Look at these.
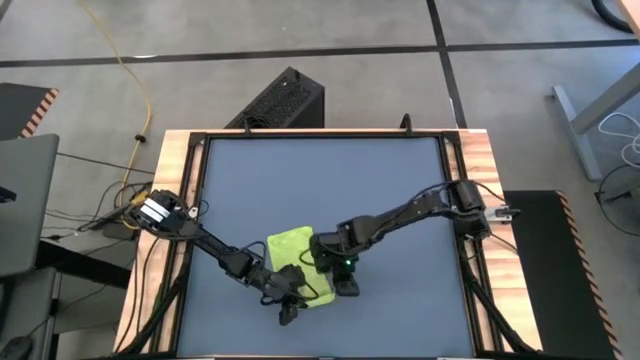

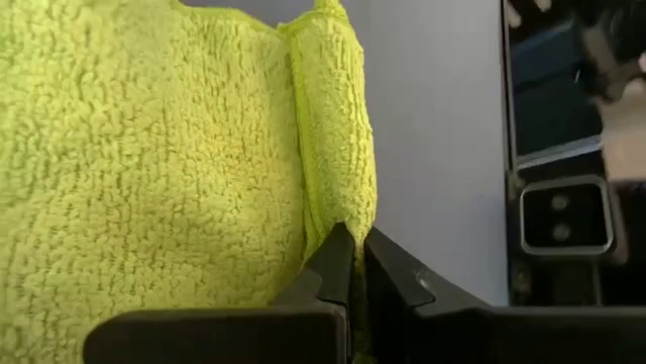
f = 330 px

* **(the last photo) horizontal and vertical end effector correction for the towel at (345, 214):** 4 millimeters left, 12 millimeters up
